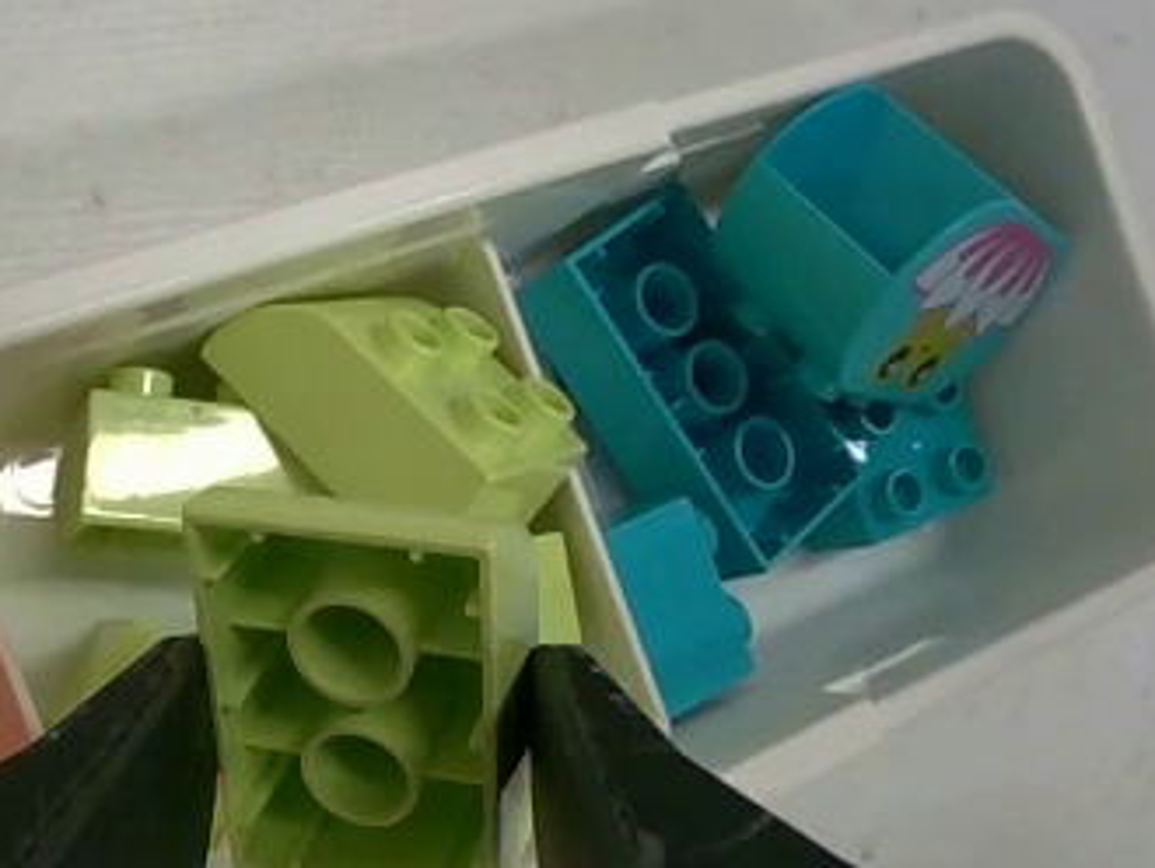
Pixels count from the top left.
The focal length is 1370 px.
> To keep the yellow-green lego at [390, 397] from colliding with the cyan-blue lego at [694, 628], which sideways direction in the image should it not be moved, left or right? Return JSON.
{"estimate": "right"}
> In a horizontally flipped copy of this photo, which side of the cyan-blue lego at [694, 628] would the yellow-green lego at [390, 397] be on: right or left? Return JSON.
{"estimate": "right"}
